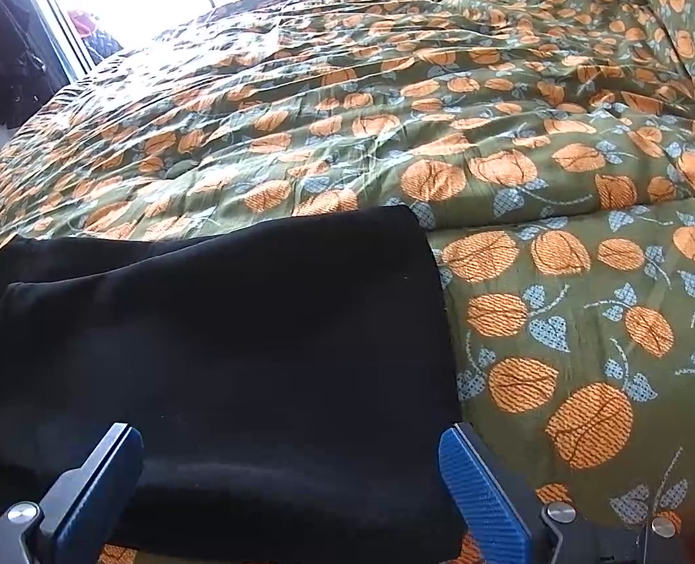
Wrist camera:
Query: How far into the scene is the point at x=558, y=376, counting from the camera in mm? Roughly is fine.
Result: The camera is 153 mm from the point at x=558, y=376.
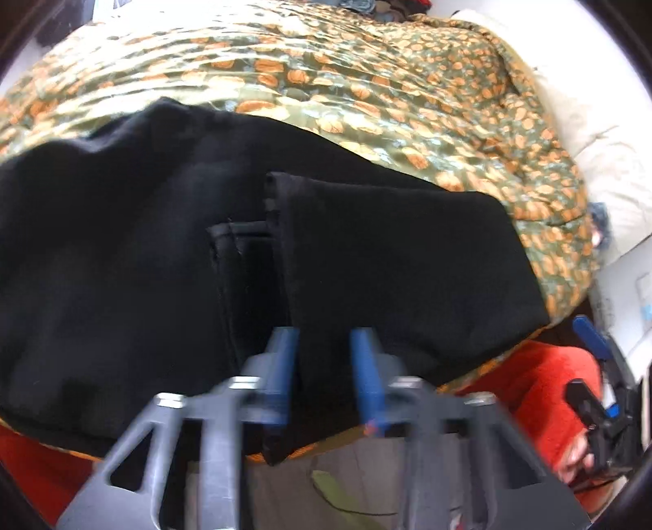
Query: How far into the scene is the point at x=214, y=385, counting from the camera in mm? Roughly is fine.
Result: The camera is 106 mm from the point at x=214, y=385.
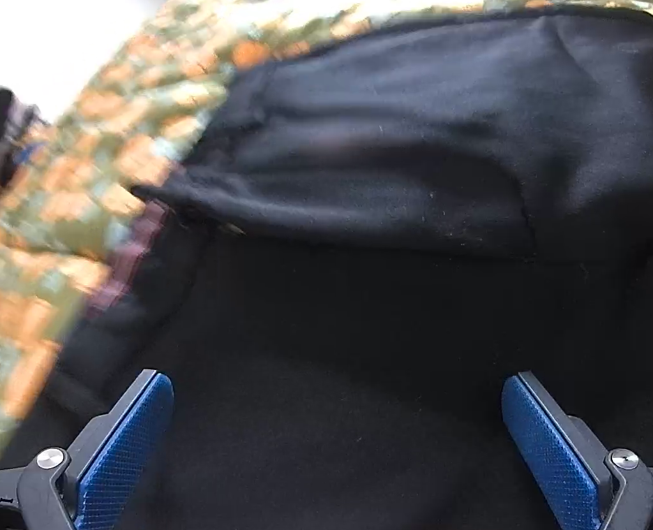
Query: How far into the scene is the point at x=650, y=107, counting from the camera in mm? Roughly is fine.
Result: The camera is 105 mm from the point at x=650, y=107.
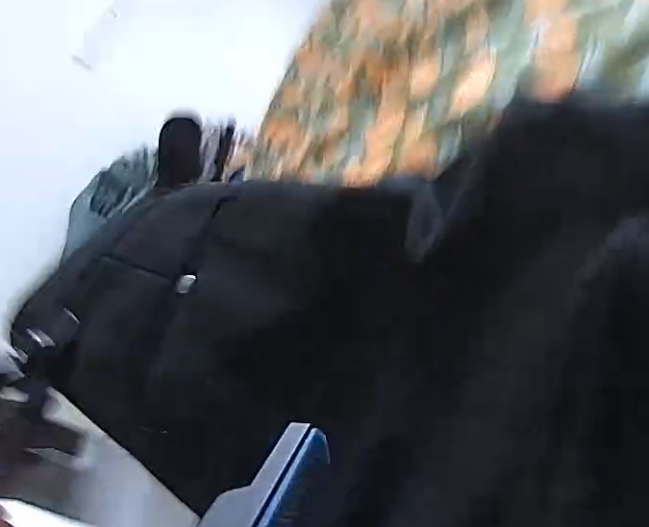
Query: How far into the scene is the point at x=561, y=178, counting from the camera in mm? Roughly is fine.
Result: The camera is 222 mm from the point at x=561, y=178.
